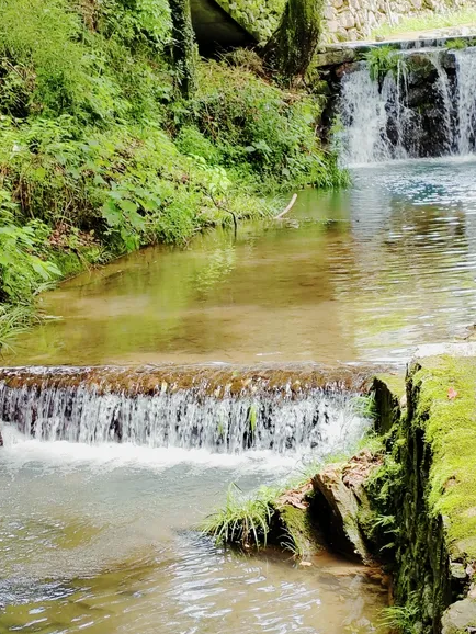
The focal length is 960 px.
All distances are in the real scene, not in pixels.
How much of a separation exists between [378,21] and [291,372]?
1754 cm

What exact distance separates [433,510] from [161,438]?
9.91ft

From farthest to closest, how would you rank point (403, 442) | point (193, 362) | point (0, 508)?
point (193, 362)
point (0, 508)
point (403, 442)

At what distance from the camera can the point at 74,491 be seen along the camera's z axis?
5168mm

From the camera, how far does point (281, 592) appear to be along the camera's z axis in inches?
158

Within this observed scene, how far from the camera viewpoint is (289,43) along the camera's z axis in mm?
15252

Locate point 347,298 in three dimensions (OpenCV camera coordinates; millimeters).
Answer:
(864, -145, 7602)

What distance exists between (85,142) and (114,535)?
631 cm

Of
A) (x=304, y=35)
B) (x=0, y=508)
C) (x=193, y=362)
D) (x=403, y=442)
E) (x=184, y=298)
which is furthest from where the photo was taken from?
(x=304, y=35)

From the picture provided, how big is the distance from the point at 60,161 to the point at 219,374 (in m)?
4.29

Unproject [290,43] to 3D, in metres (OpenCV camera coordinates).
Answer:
(0.84, -4.42, 15.24)

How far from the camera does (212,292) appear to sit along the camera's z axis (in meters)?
8.18

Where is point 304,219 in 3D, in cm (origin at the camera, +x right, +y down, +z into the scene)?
(82, -119, 1174)

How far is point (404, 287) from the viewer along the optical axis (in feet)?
25.5

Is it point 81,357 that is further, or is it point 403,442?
point 81,357

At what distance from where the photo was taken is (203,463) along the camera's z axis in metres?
5.53

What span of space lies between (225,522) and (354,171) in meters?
12.6

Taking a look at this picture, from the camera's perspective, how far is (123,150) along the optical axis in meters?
10.8

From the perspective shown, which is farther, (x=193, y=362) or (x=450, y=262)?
(x=450, y=262)

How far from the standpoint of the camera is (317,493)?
4.48 m

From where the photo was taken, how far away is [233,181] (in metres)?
13.0

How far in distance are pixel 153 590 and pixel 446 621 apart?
1.98 meters

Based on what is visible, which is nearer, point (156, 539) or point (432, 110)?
point (156, 539)
